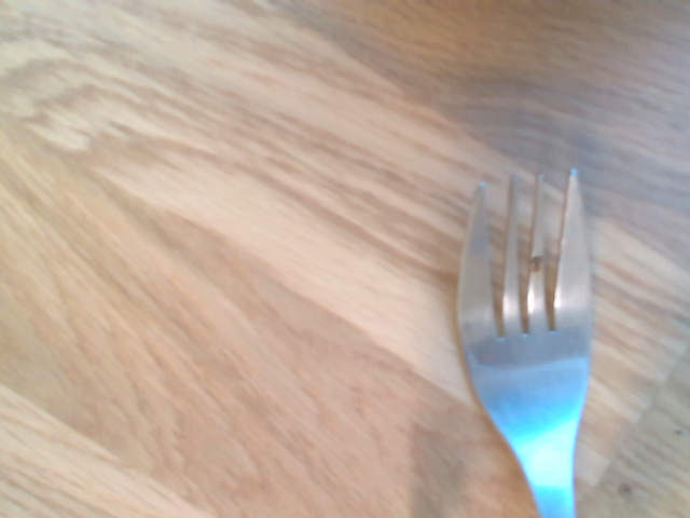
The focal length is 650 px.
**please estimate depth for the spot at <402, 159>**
13.7 centimeters.

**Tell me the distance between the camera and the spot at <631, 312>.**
13.7 centimeters.

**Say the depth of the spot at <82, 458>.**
14.3 centimeters.

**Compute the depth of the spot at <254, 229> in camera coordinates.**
13.9 centimeters.

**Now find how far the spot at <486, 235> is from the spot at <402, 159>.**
2.4 centimeters.

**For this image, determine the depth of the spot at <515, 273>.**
13.6 centimeters.

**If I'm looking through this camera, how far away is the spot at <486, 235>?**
13.7 centimeters.

